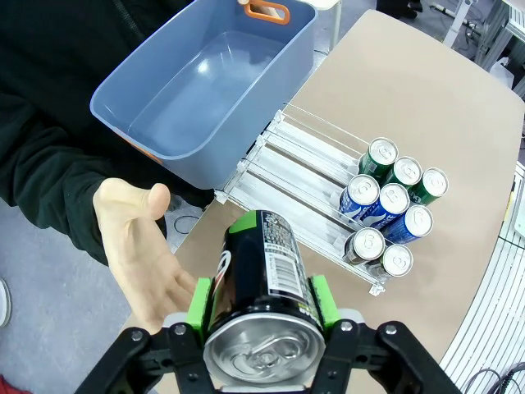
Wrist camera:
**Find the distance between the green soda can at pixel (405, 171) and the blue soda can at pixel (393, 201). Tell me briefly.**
My estimate is 6.0 centimeters.

